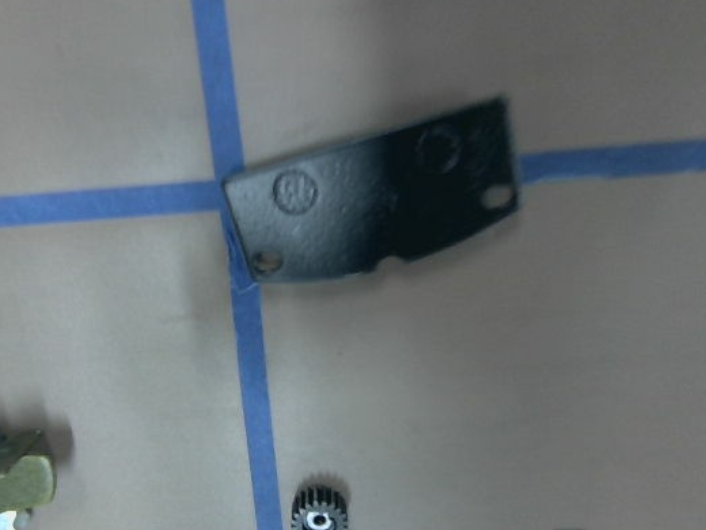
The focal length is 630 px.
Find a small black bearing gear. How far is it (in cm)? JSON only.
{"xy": [321, 521], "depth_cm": 25.6}
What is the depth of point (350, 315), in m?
0.233
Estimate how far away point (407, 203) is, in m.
0.207
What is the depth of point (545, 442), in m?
0.248
